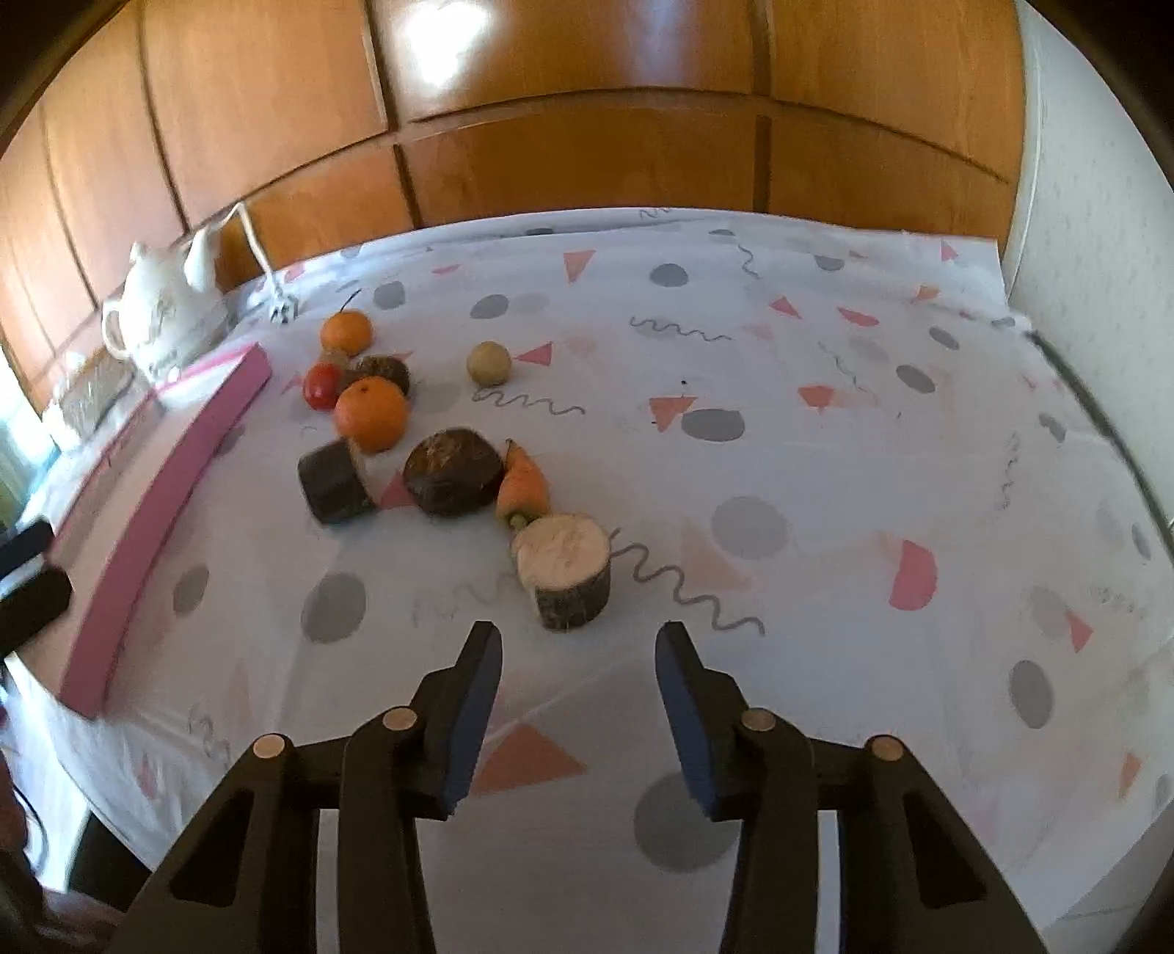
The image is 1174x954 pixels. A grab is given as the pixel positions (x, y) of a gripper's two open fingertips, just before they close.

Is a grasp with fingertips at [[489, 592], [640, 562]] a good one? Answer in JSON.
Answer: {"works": true}

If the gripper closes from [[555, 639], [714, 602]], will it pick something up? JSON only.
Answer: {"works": false, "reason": "slips"}

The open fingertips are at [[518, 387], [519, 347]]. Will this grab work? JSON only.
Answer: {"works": false, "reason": "slips"}

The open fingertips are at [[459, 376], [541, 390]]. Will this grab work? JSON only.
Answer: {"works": false, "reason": "slips"}

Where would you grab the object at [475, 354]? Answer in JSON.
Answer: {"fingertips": [[453, 375], [525, 357]]}

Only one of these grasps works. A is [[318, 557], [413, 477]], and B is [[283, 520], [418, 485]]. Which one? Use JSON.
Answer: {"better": "B", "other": "slips"}

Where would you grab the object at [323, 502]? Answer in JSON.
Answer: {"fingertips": [[299, 517], [394, 474]]}

